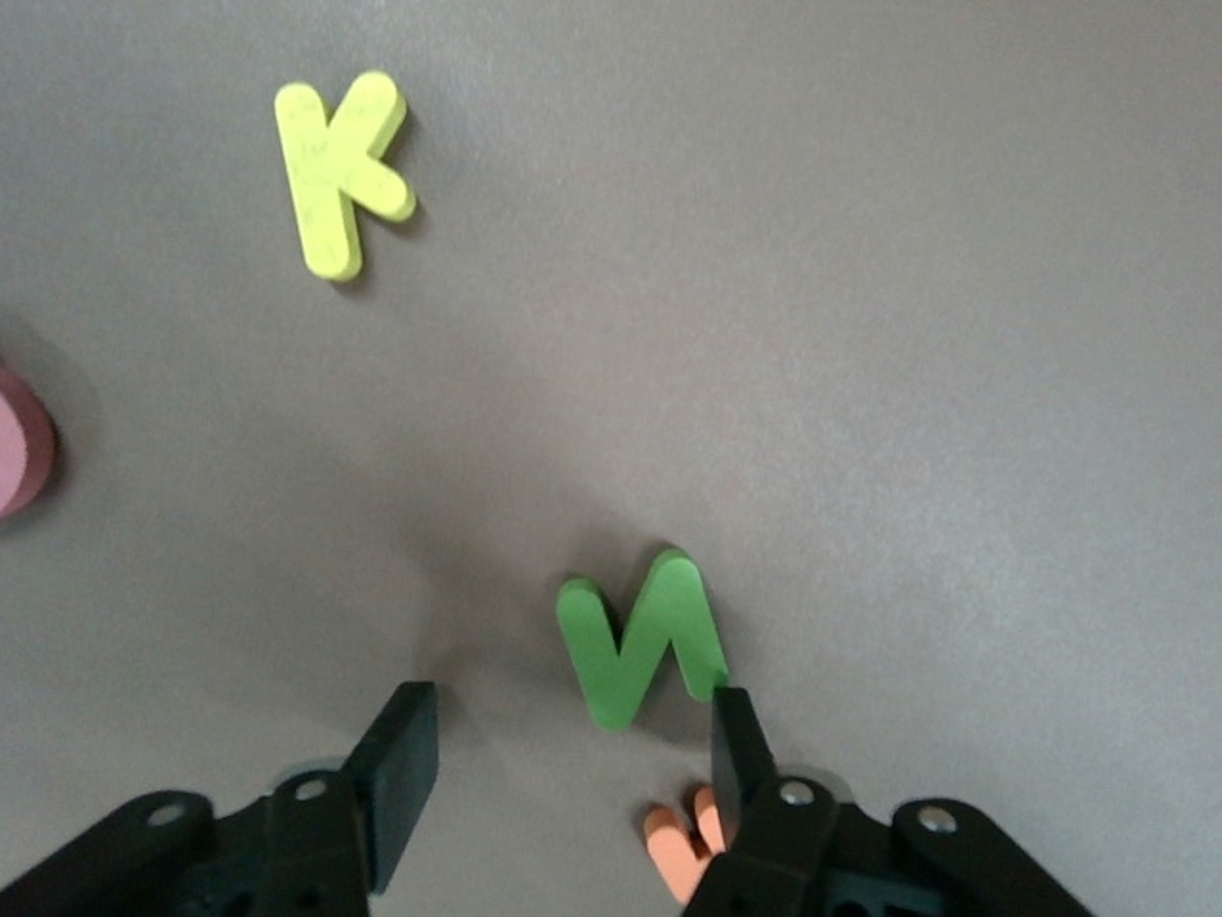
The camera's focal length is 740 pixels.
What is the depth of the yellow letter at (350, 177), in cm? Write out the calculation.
Physical size: about 1.9 cm
Opposite edges: (289, 186), (395, 171)
Apparent size = sqrt((395 - 289)^2 + (186 - 171)^2) = 107 px
Depth = focal length * physical size / apparent size = 740 * 1.9 / 107 = 13.1 cm
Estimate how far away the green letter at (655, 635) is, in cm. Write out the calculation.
Physical size: about 2.9 cm
Opposite edges: (572, 662), (713, 618)
Apparent size = sqrt((713 - 572)^2 + (662 - 618)^2) = 148 px
Depth = focal length * physical size / apparent size = 740 * 2.9 / 148 = 14.5 cm
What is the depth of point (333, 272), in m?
0.135
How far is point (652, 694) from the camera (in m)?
0.158
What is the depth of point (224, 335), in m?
0.143
